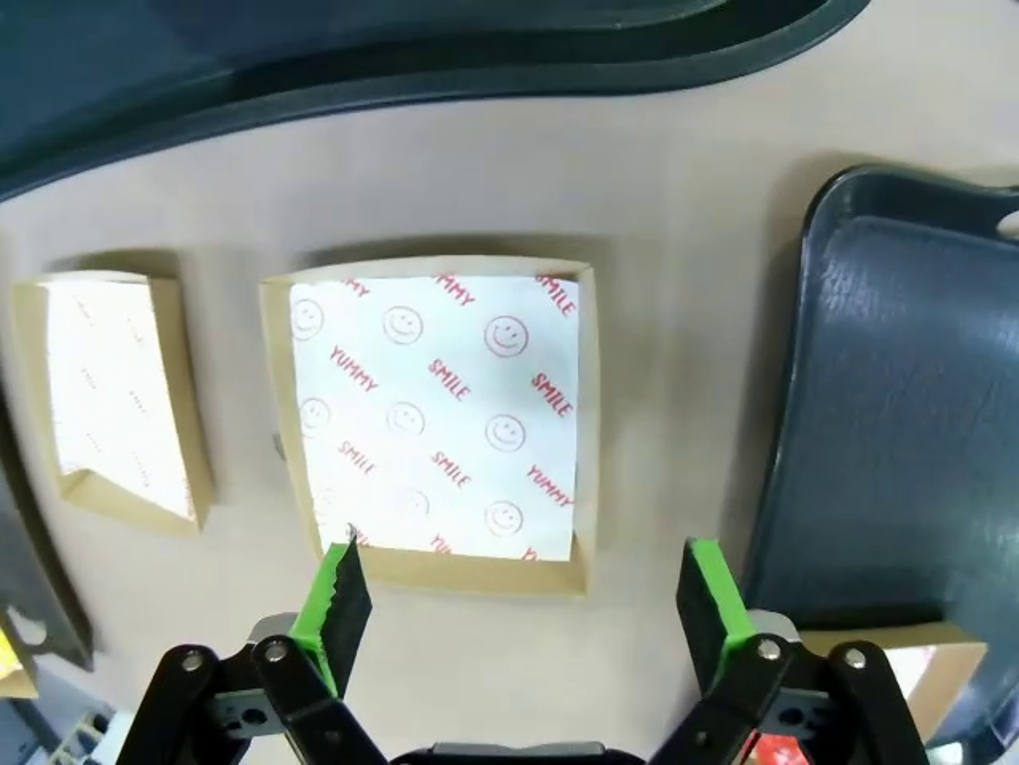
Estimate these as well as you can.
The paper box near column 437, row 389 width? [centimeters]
For the paper box near column 437, row 389, the width is 13.7 cm.

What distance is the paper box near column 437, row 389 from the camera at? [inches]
Measured from the camera, the paper box near column 437, row 389 is 9.8 in away.

